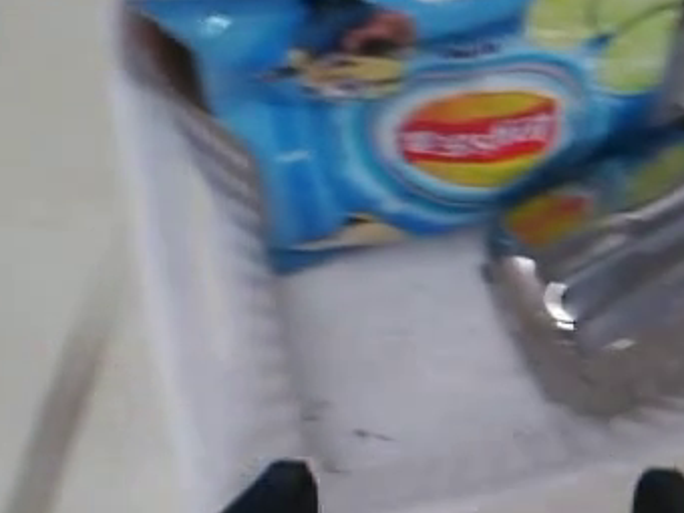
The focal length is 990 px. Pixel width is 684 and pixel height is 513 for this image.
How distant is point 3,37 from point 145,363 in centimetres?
11.9

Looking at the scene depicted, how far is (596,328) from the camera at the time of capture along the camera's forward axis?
0.25 m

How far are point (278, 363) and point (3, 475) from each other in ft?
0.30

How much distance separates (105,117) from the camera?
0.34m

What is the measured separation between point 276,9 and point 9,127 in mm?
152

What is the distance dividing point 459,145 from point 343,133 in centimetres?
3.0

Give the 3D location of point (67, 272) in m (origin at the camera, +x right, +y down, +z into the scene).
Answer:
(-0.087, 0.005, 0.329)

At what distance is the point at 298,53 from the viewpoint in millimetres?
231

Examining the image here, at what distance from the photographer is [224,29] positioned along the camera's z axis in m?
0.23

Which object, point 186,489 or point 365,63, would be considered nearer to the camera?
point 365,63

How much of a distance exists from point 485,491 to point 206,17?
163 mm

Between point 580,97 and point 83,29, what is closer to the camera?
point 580,97

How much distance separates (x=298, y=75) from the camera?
0.775 ft

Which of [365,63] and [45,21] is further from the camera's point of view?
[45,21]

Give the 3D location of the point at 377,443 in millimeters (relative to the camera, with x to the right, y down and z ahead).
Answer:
(11, 58, 305)

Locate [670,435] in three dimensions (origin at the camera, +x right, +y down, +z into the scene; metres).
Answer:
(0.100, 0.055, 0.293)

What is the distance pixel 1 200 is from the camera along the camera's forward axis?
0.34 m

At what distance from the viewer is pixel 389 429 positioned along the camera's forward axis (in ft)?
1.00

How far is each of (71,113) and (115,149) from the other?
0.02 meters

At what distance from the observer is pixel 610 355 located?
0.822 feet

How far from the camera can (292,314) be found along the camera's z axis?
315 millimetres
